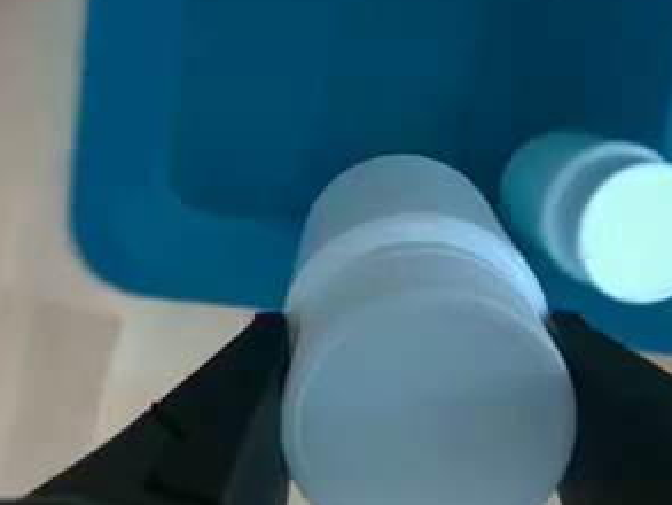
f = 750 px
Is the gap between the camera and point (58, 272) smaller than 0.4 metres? Yes
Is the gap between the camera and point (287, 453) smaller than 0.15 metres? Yes
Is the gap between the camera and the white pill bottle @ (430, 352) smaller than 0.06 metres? No
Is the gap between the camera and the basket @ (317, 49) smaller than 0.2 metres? No
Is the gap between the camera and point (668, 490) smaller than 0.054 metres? No
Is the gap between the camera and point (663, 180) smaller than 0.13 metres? No
